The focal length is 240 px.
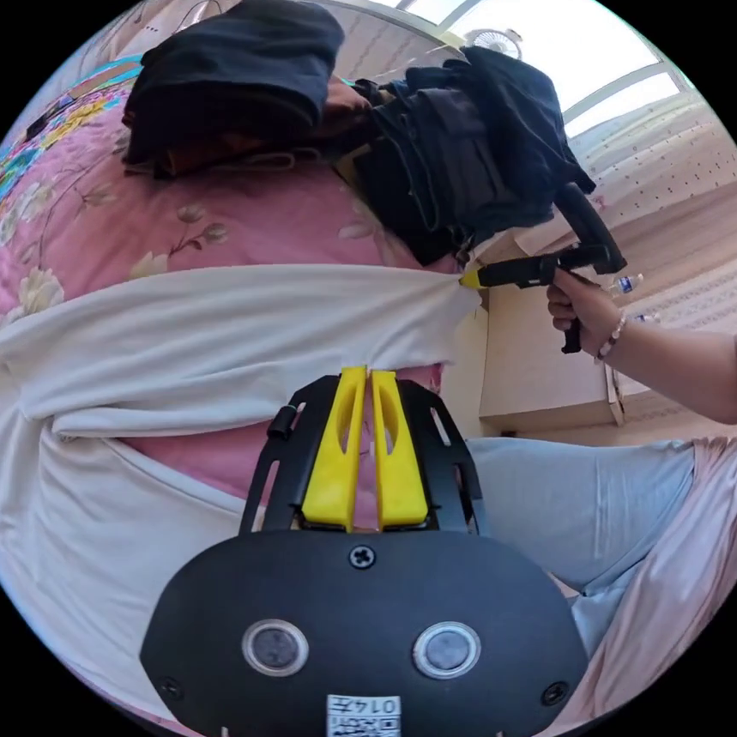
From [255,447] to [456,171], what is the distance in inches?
15.15

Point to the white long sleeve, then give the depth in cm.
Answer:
(214, 325), 19.0 cm

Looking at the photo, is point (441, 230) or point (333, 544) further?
point (441, 230)

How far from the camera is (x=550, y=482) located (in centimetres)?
26.4

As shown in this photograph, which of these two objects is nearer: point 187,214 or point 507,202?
point 187,214

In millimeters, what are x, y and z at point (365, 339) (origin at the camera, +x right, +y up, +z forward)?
(-3, 31, 260)

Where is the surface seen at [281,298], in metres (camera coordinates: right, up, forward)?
(-0.082, 0.067, 0.216)

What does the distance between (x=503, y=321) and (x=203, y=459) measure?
1.679m

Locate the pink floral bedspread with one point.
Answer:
[240,222]

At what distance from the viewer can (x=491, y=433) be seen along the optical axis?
135.7cm

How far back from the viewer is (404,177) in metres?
0.283

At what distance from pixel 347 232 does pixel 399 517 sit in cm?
32.6

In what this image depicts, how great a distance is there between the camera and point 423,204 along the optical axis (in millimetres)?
300

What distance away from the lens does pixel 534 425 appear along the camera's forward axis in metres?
1.161

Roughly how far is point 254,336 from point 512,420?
4.560ft

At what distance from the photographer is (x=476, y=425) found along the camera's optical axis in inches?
51.27

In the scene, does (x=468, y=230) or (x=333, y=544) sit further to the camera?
(x=468, y=230)

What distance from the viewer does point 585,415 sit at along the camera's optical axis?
86.6 centimetres

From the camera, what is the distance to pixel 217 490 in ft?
0.553
